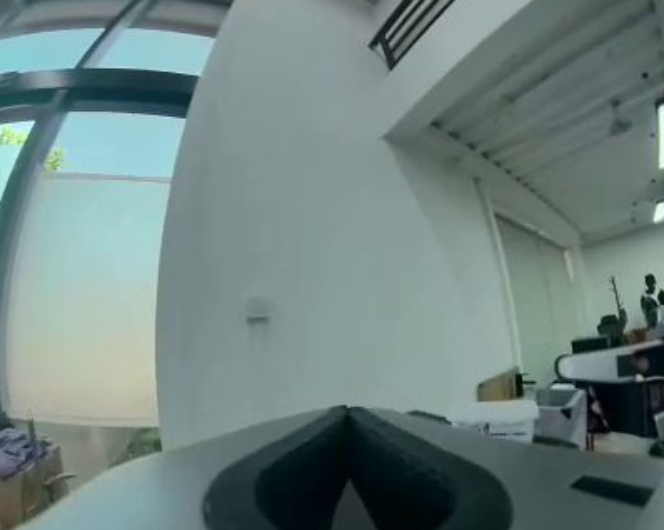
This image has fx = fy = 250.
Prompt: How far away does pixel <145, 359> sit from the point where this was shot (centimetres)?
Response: About 94.2 centimetres.

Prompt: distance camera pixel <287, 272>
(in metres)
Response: About 1.017 metres.

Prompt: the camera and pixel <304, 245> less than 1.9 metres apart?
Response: Yep.

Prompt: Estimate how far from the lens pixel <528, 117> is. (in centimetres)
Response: About 150.8 centimetres.

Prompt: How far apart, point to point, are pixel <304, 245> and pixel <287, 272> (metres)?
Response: About 0.144 metres.

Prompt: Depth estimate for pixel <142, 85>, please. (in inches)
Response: About 46.1 inches.

